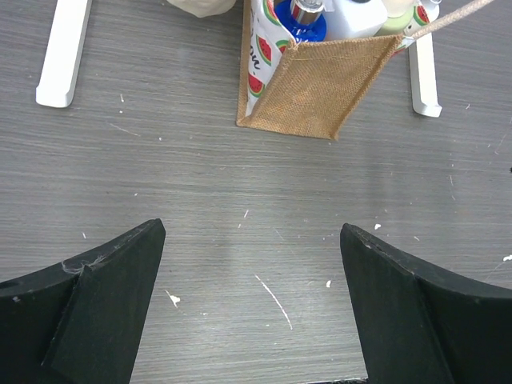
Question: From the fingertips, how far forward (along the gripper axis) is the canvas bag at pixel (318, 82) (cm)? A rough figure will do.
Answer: 24

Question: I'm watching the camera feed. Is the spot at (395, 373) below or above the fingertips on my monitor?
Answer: below

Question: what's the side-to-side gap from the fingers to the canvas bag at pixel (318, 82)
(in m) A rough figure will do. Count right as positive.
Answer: 0.07

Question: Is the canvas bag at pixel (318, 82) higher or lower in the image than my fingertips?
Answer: higher

